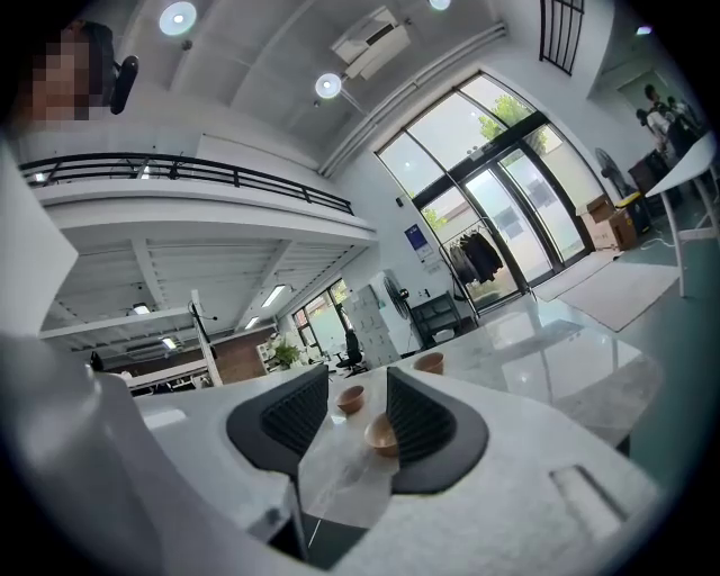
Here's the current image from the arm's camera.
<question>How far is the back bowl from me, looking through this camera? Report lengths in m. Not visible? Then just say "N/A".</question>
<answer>0.53</answer>
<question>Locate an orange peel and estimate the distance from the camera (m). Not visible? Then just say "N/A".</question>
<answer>N/A</answer>
